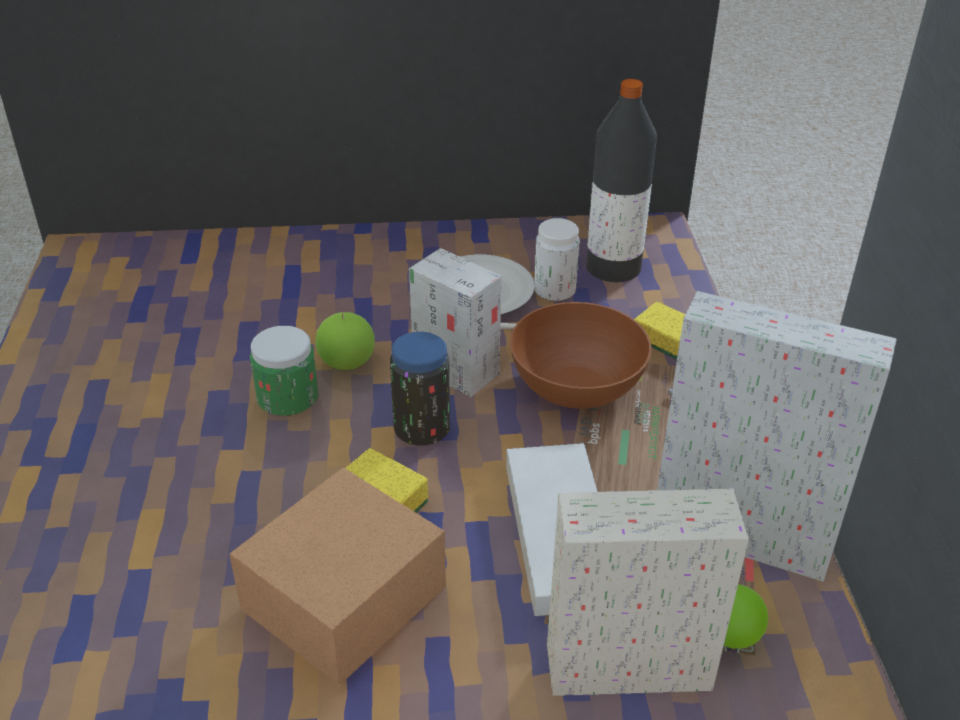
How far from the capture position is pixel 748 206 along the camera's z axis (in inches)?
126.16

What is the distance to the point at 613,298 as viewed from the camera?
166.1 centimetres

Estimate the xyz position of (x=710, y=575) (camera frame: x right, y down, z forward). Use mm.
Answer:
(213, 199, 1000)

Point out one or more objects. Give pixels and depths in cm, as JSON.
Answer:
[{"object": "bottle", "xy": [621, 188], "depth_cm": 159.2}]

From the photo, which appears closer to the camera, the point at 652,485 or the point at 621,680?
the point at 621,680

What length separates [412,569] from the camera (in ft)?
3.74

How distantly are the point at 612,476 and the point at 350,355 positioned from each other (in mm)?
393

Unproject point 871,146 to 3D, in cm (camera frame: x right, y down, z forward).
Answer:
(126.8, -69.1, 350.7)

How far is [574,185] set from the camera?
1.81 meters

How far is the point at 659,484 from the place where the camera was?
124.3 centimetres

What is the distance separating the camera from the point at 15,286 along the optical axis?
2856 millimetres

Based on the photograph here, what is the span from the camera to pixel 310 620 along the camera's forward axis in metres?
1.08

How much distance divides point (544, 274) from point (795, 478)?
584 mm

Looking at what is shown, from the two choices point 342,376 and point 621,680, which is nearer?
point 621,680

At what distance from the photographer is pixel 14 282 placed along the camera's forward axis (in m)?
2.87

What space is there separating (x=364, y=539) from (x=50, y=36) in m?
0.94

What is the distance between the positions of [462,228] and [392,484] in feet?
2.12

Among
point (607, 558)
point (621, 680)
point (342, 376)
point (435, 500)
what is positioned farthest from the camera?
point (342, 376)
